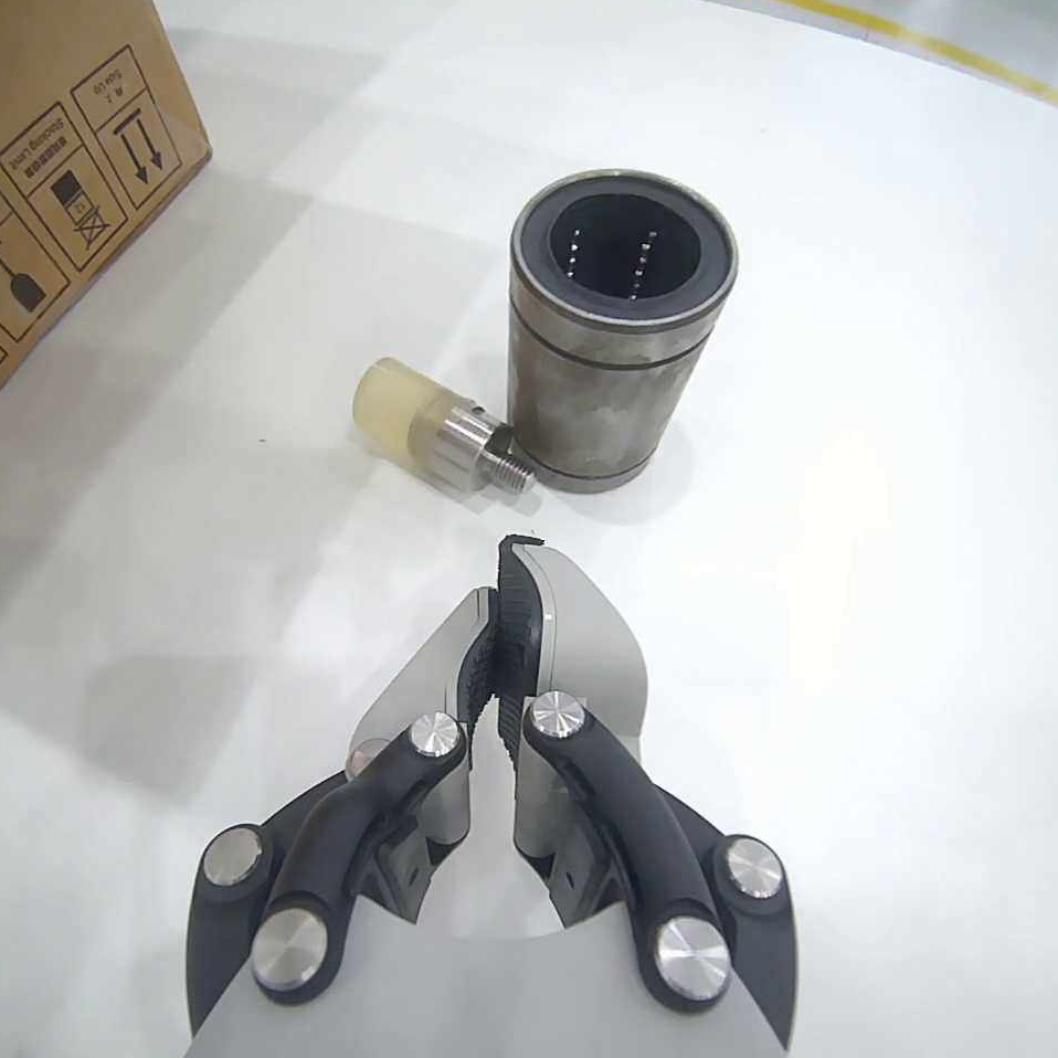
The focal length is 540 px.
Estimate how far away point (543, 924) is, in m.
0.136
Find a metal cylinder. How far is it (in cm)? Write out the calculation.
Pixel: (620, 261)
Edges: (619, 484), (625, 171)
Span in pixels = sqrt((625 - 619)^2 + (484 - 171)^2) = 313 px
Real span ≈ 8.5 cm
Depth = focal length * real span / span in pixels = 540 * 8.5 / 313 = 14.7 cm
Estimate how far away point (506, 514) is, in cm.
17.4
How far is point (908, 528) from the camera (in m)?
0.173
